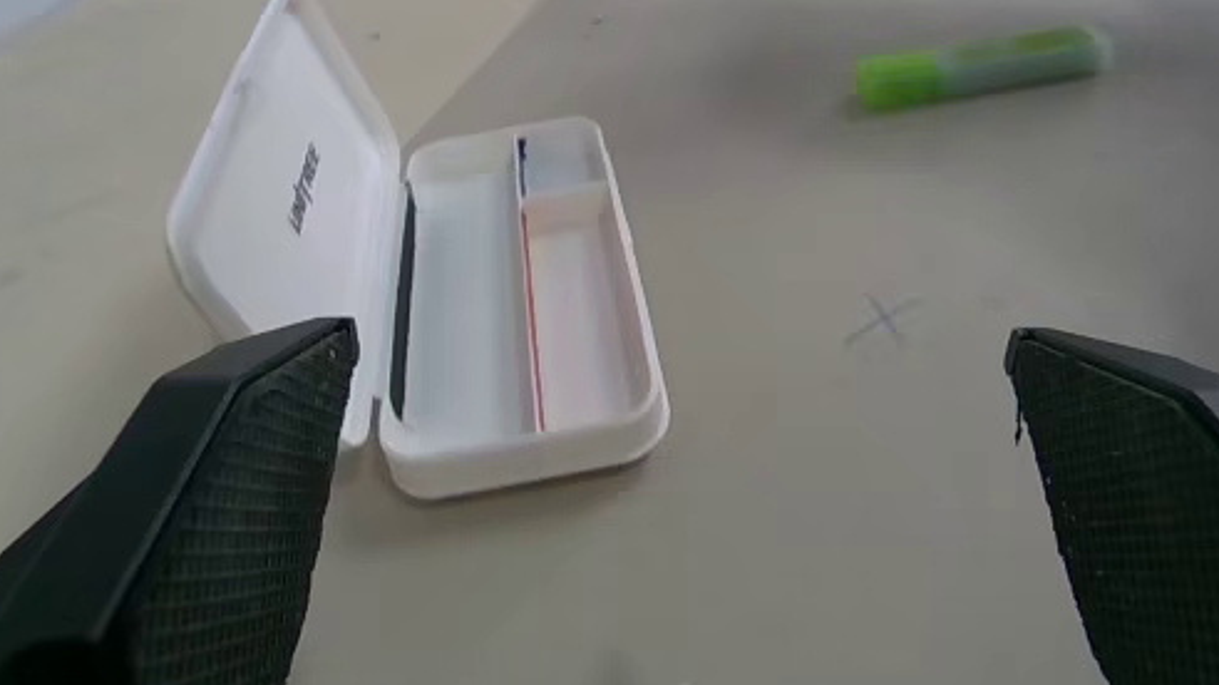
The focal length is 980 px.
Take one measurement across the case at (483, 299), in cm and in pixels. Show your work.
Physical size ≈ 13.1 cm
Edge pixels: (192, 166), (662, 381)
Apparent size = √((662 - 192)² + (381 - 166)²) = 517 px
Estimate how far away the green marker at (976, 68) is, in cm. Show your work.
Physical size ≈ 10.8 cm
Edge pixels: (857, 87), (1107, 49)
Apparent size = √((1107 - 857)² + (87 - 49)²) = 253 px
Distance = focal length · physical size / apparent size = 980 · 10.8 / 253 = 41.8 cm
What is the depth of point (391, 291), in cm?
34.1
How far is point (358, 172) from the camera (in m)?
0.349
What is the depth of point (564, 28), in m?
0.536
